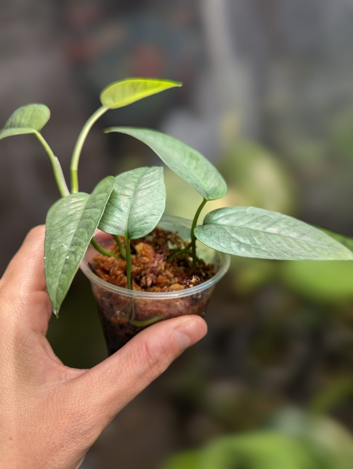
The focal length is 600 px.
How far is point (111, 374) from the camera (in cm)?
29.1
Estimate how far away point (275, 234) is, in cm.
28.1
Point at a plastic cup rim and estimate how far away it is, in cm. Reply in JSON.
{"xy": [161, 293], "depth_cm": 28.5}
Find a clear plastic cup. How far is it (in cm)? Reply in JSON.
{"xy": [149, 304], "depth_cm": 29.1}
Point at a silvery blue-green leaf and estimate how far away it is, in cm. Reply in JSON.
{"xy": [71, 237], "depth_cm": 25.0}
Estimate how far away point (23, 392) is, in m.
0.293
